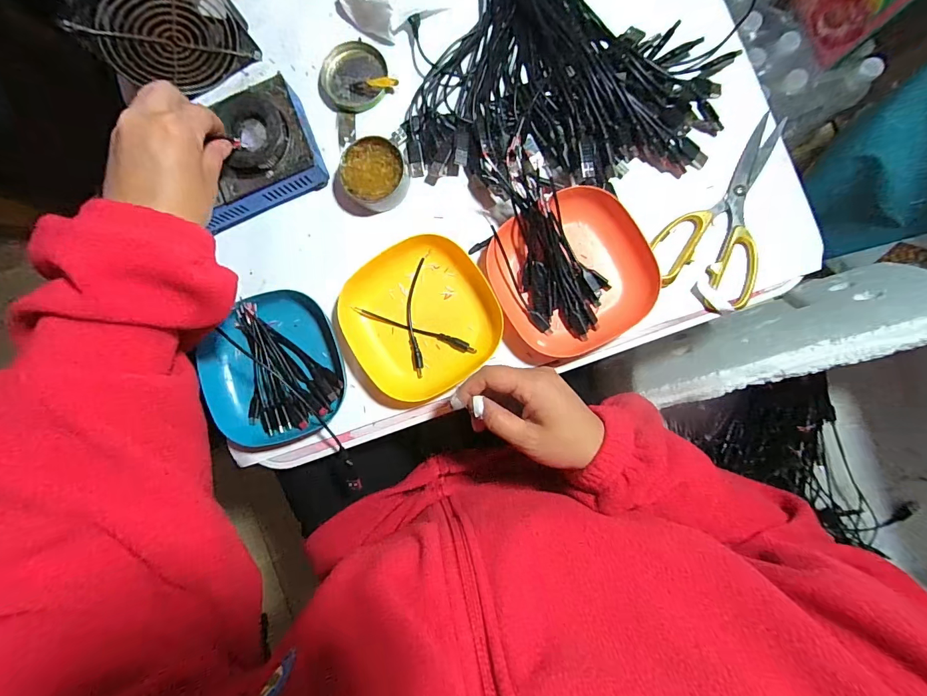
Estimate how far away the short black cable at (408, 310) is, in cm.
40.6
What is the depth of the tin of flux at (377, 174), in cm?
40.4
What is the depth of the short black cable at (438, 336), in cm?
40.4
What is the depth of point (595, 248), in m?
0.369
